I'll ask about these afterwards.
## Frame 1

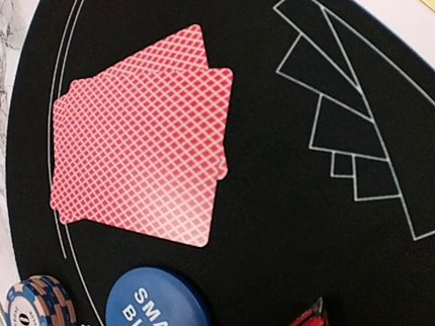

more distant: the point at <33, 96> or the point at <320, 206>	the point at <33, 96>
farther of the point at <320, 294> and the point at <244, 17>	the point at <244, 17>
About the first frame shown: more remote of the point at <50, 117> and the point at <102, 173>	the point at <50, 117>
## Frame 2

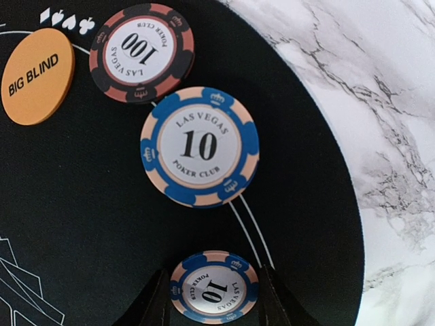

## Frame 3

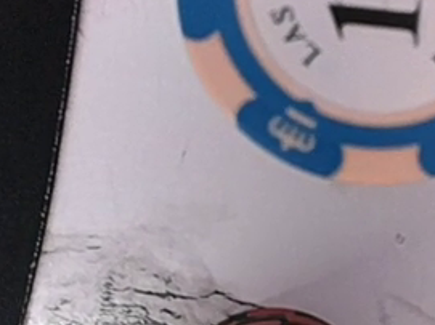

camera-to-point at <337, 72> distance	5.9 cm
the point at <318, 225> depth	11.1 cm
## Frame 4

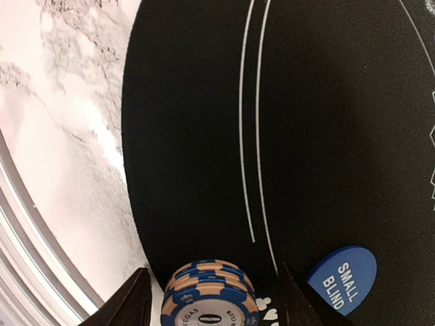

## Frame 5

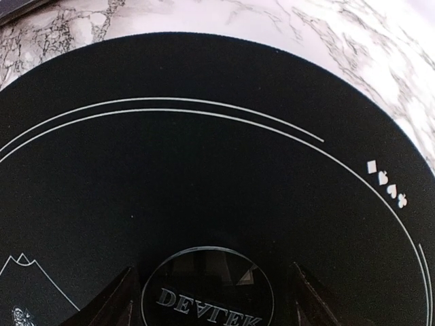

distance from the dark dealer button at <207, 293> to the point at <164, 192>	5.0 cm
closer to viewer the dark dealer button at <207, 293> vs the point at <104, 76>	the dark dealer button at <207, 293>
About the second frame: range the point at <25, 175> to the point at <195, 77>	9.4 cm
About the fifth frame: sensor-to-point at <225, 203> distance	10.4 cm
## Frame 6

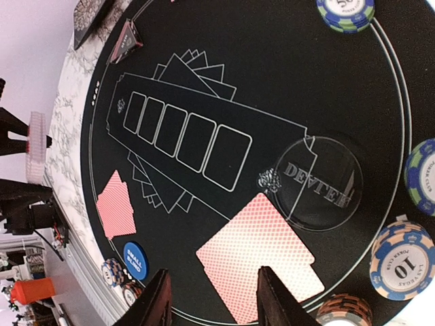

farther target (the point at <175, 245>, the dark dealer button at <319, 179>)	the point at <175, 245>
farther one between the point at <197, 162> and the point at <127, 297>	the point at <127, 297>
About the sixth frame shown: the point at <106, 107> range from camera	31.2 cm
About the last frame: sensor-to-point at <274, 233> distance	15.7 cm
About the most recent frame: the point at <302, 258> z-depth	14.3 cm
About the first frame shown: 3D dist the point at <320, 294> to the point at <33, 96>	17.5 cm
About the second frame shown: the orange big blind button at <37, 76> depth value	8.4 cm
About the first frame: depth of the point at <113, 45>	15.2 cm
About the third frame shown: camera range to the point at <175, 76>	11.1 cm
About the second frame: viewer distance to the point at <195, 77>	8.8 cm
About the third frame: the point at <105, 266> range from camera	11.8 cm
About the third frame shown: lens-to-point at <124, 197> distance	11.5 cm
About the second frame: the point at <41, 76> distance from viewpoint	8.4 cm
